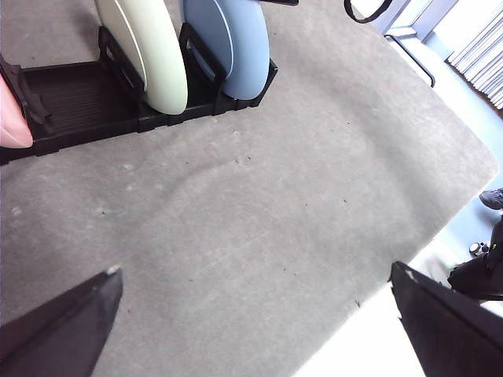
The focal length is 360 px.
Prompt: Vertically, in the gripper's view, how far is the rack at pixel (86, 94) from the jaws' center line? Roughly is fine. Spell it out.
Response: two centimetres up

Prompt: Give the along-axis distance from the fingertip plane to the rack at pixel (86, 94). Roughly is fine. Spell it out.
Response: thirty-seven centimetres

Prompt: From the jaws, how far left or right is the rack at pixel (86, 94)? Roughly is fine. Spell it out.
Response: twenty-two centimetres to the left

